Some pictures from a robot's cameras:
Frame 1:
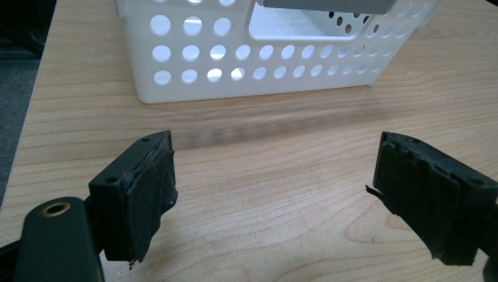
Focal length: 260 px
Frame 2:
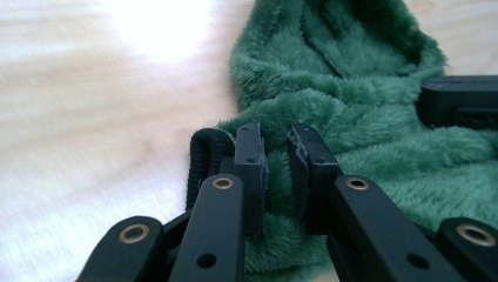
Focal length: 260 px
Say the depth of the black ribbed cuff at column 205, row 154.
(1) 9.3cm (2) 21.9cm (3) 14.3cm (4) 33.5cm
1
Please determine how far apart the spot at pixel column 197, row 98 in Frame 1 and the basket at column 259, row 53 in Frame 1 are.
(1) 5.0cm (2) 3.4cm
1
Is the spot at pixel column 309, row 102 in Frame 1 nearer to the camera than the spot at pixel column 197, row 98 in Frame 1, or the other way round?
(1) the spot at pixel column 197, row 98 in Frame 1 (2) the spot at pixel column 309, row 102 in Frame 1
1
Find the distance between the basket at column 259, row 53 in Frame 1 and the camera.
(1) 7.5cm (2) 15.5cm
2
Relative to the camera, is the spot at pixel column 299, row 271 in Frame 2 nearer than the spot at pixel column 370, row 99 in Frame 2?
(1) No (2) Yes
2
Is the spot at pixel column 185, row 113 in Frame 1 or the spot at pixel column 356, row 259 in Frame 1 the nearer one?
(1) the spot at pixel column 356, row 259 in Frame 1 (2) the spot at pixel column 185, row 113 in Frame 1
1
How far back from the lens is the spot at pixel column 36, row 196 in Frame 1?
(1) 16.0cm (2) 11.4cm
2
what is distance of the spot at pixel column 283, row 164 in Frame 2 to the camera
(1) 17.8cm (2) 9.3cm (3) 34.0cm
2
